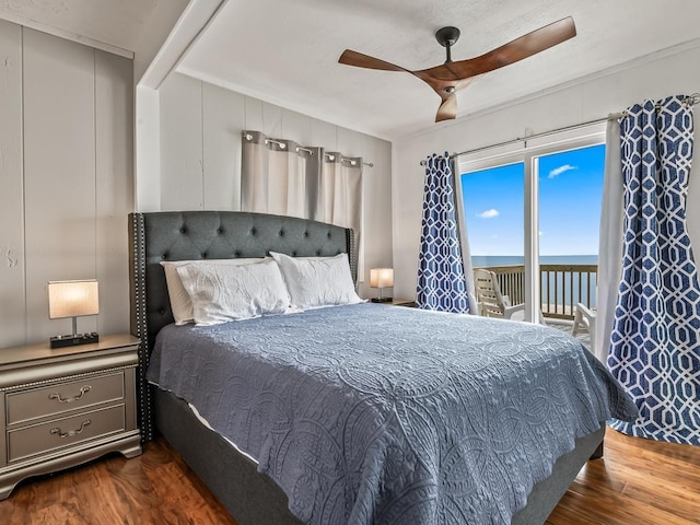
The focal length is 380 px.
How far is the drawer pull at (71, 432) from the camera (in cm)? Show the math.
Opposite edges: (50, 433), (90, 424)
True size ≈ 23.1 cm
Size in the image = √((90 - 50)² + (433 - 424)²) = 41 px
Distance = focal length × true size / size in the image = 380 × 23.1 / 41 = 214.1 cm
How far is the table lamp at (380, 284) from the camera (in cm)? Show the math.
Opposite edges: (381, 267), (381, 302)
True size ≈ 37.5 cm
Size in the image = 302 - 267 = 35 px
Distance = focal length × true size / size in the image = 380 × 37.5 / 35 = 407.1 cm
